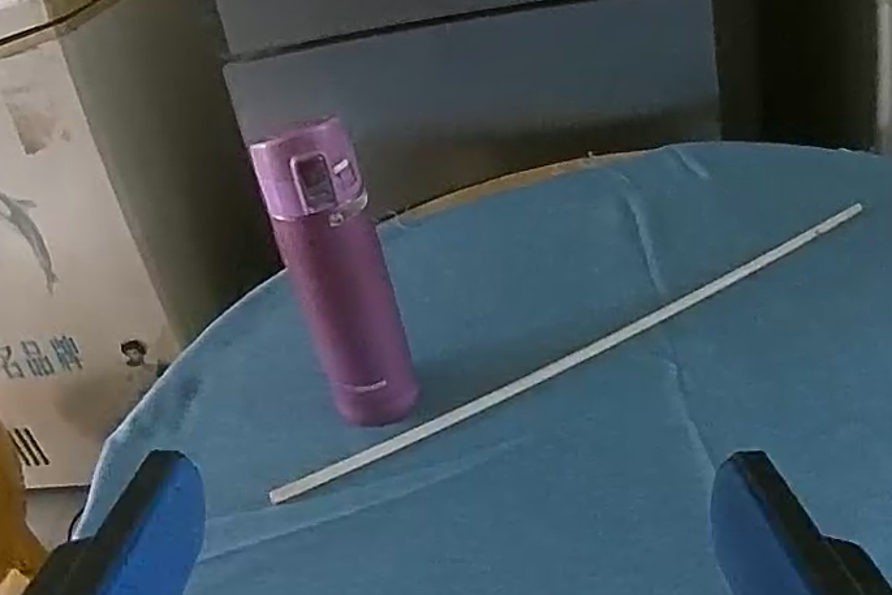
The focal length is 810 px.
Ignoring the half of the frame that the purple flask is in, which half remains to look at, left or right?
Right.
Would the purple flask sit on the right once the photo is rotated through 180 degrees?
Yes.
